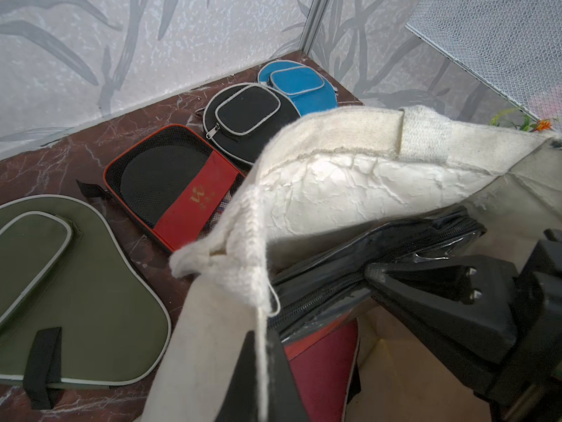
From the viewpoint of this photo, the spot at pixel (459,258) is 17.2 cm away.
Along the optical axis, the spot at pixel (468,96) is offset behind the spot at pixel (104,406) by 33.9 cm.
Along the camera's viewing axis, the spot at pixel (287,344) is 13.7 cm out.
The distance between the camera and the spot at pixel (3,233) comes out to 26.5 cm.
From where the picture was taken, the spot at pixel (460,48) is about 47.2 cm away.
